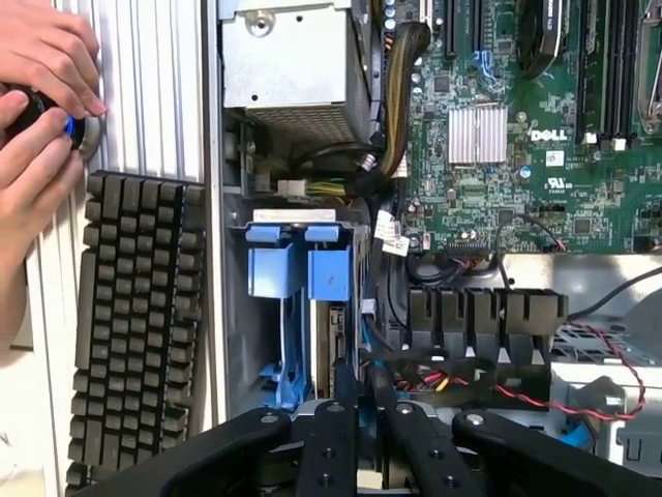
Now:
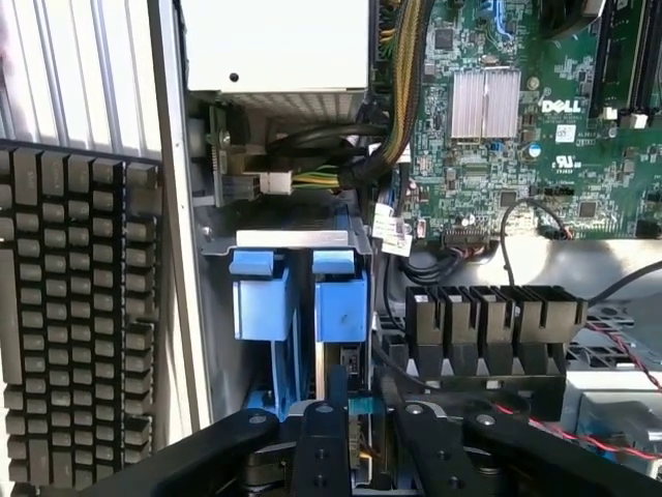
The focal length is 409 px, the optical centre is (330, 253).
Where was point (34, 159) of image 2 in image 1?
[119, 183]
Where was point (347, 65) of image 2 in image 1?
[331, 87]
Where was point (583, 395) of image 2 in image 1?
[570, 386]
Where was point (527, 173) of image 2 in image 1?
[521, 193]
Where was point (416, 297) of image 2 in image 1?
[412, 291]
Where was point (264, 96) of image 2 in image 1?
[279, 114]
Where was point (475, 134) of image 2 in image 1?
[470, 159]
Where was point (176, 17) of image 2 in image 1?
[219, 61]
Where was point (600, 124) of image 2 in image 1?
[587, 150]
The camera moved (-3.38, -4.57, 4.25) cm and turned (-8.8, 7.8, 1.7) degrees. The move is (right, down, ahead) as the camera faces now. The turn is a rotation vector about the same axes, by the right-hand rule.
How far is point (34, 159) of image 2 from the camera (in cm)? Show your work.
In image 1: (119, 183)
Lens distortion: small
With the camera's turn undone = (119, 183) rotated by (8.8, -7.8, -1.7) degrees = (29, 115)
Parallax in y = 115 - 159 = -44 px
Pixels from centre = 115 - 253 = -138 px
Depth = (focal length * move down - pixels from centre * move ahead) / parallax = (409 * (-4.57) - (-138) * 4.25) / (-44) = (-1869.13 - (-586.5)) / (-44) = -1282.63 / (-44) = 29.2 cm
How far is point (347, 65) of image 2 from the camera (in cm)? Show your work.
In image 1: (331, 87)
Lens distortion: small
With the camera's turn undone = (331, 87) rotated by (8.8, -7.8, -1.7) degrees = (266, 7)
Parallax in x = 266 - 347 = -81 px
Pixels from centre = 266 - 330 = -64 px
Depth = (focal length * move right - pixels from centre * move ahead) / parallax = (409 * (-3.38) - (-64) * 4.25) / (-81) = (-1382.42 - (-272)) / (-81) = -1110.42 / (-81) = 13.7 cm
